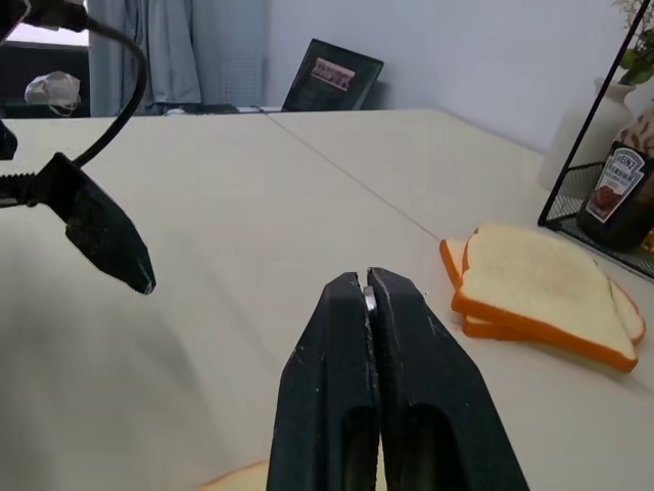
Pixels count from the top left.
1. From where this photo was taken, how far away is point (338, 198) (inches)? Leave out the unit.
16.7
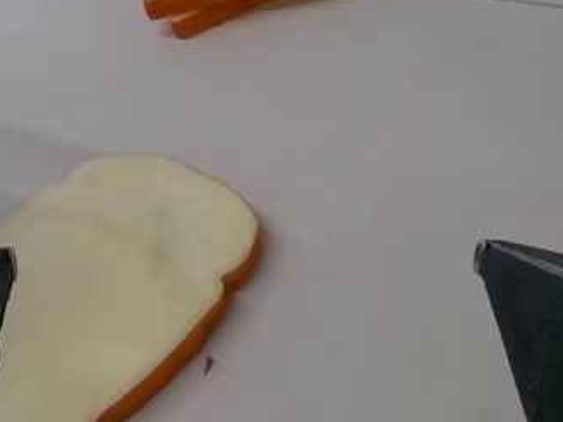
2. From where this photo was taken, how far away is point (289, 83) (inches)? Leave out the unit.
12.7
